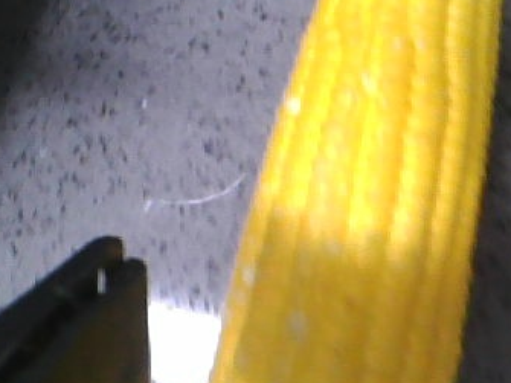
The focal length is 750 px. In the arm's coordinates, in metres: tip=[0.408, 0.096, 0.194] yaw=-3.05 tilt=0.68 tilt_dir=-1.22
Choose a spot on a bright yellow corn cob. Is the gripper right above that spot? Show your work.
Bright yellow corn cob: pixel (339, 353)
Going straight down, the gripper lands at: (403, 289)
Offset right in the image ≈ -0.012 m
Offset up in the image ≈ -0.011 m
Image right, in the arm's axes = (cos(yaw), sin(yaw)) = (cos(-3.05), sin(-3.05)) = (-0.996, -0.091)
Image up, in the arm's axes = (-sin(yaw), cos(yaw)) = (0.091, -0.996)
Move = offset right × image right + offset up × image up = -0.012 × (-0.996, -0.091) + (-0.011) × (0.091, -0.996) = (0.011, 0.012) m
Goal = tip + move = (0.408, 0.096) + (0.011, 0.012) = (0.419, 0.108) m
Distance to move = √(0.011² + 0.012²) = 0.016 m
Lined up (within 0.02 m)? 0.016 < 0.02, so yes
